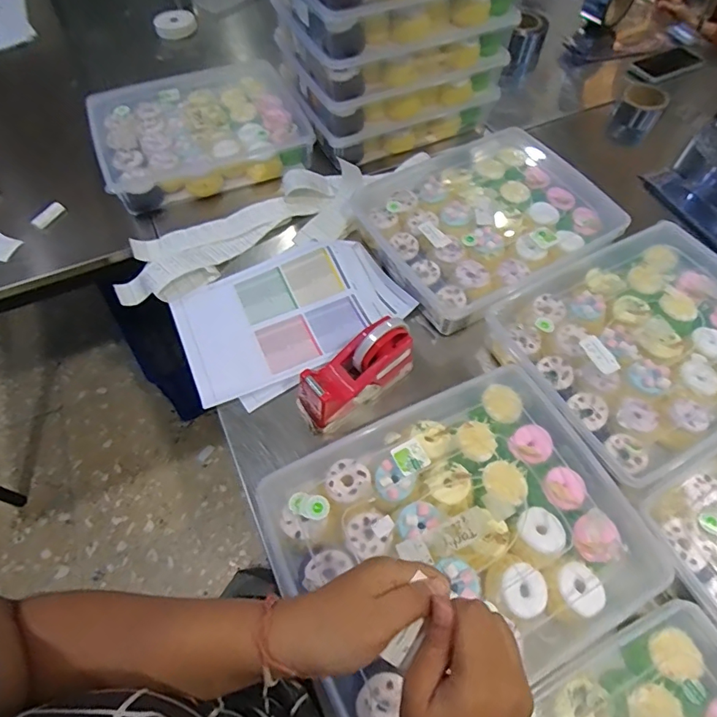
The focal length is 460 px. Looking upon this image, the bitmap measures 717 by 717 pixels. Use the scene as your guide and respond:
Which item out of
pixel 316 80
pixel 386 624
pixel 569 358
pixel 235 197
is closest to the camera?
pixel 386 624

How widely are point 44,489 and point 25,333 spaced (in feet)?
1.747

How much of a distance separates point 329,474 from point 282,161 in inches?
23.87

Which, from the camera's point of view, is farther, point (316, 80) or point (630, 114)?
point (630, 114)

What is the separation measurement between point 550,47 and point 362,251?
33.21 inches

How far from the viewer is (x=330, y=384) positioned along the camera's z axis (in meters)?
0.575

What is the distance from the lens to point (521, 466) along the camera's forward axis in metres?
0.543

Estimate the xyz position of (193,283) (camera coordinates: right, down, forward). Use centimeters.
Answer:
(-25.9, -11.8, 72.4)

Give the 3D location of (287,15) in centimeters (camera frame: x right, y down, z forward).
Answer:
(-12.3, -59.8, 80.2)

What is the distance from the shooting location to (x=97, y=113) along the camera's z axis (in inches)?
33.98

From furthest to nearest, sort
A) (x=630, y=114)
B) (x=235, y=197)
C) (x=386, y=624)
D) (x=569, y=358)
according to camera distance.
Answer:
(x=630, y=114) → (x=235, y=197) → (x=569, y=358) → (x=386, y=624)

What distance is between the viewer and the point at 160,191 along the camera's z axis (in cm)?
79.1

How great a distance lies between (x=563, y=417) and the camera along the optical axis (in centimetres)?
56.3

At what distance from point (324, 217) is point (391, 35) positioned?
29.9 centimetres

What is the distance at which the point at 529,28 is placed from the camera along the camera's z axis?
3.538ft

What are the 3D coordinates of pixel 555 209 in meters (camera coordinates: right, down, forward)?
(0.322, -0.244, 0.753)

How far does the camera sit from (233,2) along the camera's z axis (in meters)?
1.317

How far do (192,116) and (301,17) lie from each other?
261 mm

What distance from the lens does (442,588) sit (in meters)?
0.291

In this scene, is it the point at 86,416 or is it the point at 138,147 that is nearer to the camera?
the point at 138,147

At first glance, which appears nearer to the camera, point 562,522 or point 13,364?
point 562,522

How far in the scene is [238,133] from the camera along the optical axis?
2.806 ft

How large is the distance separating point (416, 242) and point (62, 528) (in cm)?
121.5
